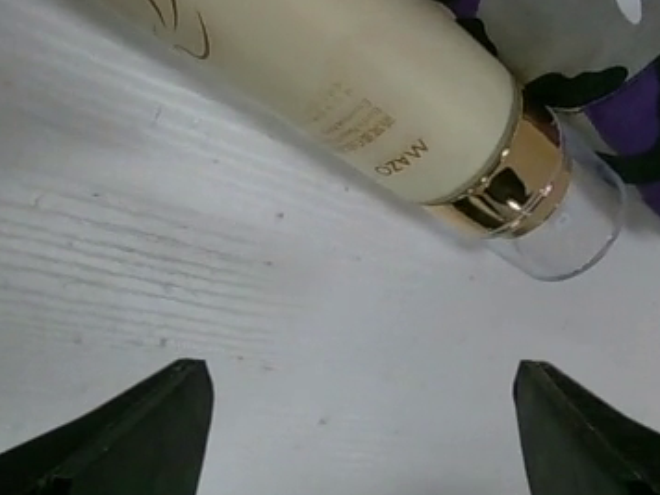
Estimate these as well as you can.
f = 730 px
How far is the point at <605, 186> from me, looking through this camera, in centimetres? Approx. 20.6 centimetres
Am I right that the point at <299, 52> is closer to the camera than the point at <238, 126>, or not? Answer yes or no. Yes
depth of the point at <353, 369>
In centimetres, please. Approx. 24.7 centimetres
